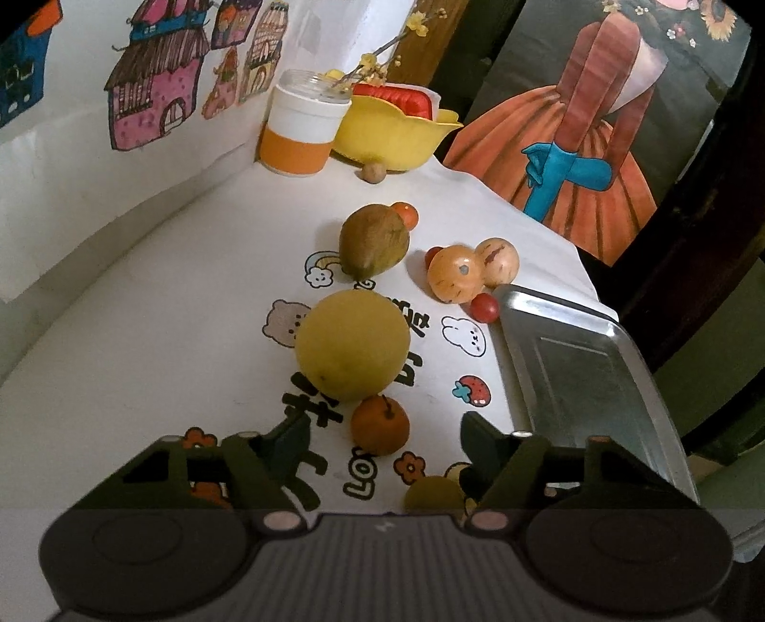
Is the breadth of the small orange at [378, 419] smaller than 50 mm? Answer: yep
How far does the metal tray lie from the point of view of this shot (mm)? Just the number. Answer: 288
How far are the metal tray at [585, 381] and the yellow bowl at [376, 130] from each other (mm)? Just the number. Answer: 352
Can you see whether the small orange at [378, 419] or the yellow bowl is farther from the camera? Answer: yellow bowl
